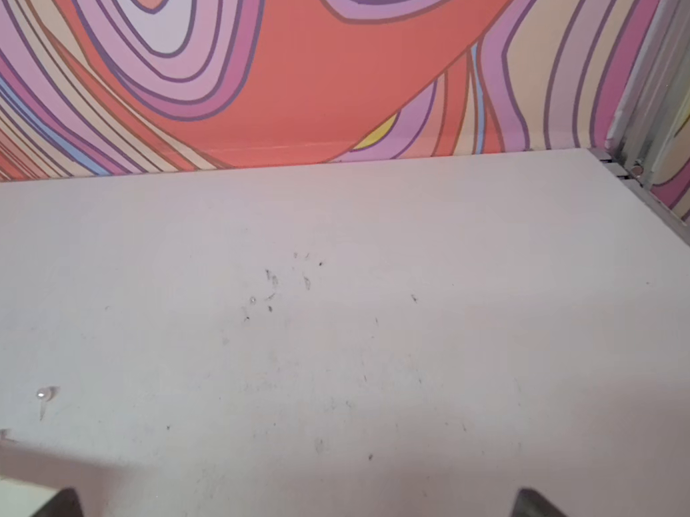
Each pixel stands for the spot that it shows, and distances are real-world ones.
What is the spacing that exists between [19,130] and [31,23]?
104mm

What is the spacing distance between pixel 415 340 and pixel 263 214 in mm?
174

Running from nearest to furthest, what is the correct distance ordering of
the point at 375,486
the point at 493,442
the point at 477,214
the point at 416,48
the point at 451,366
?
the point at 375,486
the point at 493,442
the point at 451,366
the point at 477,214
the point at 416,48

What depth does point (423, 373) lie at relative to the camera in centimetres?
26.9

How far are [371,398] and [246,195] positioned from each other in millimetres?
225

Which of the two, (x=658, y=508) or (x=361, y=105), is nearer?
(x=658, y=508)

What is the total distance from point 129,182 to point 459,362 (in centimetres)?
33.5

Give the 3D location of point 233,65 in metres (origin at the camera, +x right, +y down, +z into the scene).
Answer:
(-0.107, -0.170, 0.414)

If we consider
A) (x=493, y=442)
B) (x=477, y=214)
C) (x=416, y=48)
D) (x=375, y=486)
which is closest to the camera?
(x=375, y=486)

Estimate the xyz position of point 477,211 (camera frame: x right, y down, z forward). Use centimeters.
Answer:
(11.0, -3.7, 39.6)

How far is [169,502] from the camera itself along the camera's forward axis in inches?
8.11

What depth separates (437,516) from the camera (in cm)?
21.1

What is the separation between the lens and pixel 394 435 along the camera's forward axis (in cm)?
23.9

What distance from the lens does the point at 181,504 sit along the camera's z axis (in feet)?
0.675

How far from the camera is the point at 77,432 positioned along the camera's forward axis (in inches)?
8.99

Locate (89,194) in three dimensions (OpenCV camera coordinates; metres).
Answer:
(-0.245, -0.057, 0.403)

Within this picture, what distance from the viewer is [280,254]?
34.7 cm

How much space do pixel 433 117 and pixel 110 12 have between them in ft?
1.043

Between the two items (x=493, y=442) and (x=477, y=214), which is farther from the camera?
(x=477, y=214)

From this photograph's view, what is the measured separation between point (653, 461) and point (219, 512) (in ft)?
0.695

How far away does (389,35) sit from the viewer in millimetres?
419

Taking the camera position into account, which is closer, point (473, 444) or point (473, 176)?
point (473, 444)

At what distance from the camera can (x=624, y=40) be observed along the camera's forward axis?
0.452m
